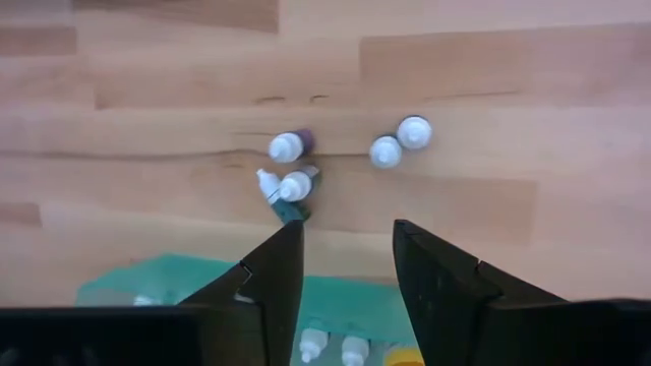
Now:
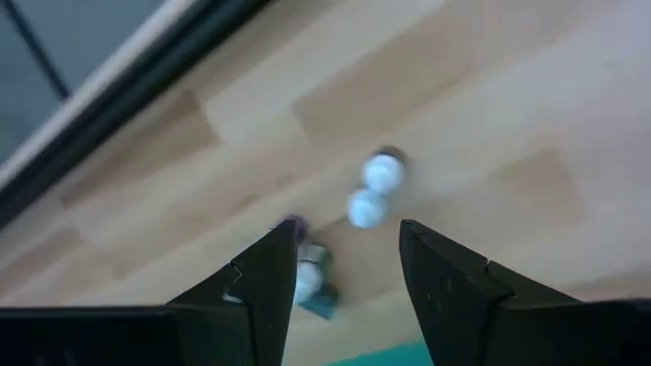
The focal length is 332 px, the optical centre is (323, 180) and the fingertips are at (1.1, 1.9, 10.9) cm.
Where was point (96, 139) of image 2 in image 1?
out of view
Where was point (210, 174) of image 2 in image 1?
[251, 57]
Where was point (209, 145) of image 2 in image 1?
[265, 31]
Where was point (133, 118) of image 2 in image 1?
out of view
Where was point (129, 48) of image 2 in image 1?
out of view
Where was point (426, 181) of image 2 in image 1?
[433, 158]
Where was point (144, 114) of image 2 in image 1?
out of view
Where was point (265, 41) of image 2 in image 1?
out of view
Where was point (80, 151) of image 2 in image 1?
out of view
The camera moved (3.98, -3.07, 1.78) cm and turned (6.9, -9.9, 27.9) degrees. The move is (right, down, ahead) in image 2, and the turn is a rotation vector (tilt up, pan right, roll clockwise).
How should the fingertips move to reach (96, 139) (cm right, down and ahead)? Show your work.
Match in image 1: out of view, so can't triangulate
Depth by eye ≈ 23.9 cm
Right of the camera ≈ -16.6 cm
Down from the camera ≈ -3.0 cm
From the fingertips = (right, down, depth) - fingertips = (-16.6, -3.0, 23.9) - (1.1, 1.9, 10.9) = (-17.7, -4.9, 13.0) cm
Is that point where the fingertips would close? no
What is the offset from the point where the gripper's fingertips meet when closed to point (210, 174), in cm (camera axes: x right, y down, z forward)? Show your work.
Match in image 1: (251, 57)
Lens distortion: small
Corrected for the turn = (251, 57) rotated by (-6.9, 9.9, -27.9) degrees = (272, 134)
Disparity in x = 272 - 210 = 62 px
Pixels from centre = 272 - 323 = -51 px
Depth = (focal length · move right - pixels from centre · move ahead) / disparity = (332 · 3.98 - (-51) · 1.78) / 62 = (1321.36 - (-90.78)) / 62 = 1412.14 / 62 = 22.8 cm
Right of the camera = (x - centre x) · depth / focal length = (210 - 323) · 22.8 / 332 = -7.8 cm
Down from the camera = (y - centre y) · depth / focal length = (174 - 180) · 22.8 / 332 = -0.4 cm
From the fingertips = (right, down, depth) - fingertips = (-7.8, -0.4, 22.8) - (1.1, 1.9, 10.9) = (-8.9, -2.3, 11.9) cm
Is that point where the fingertips would close? no
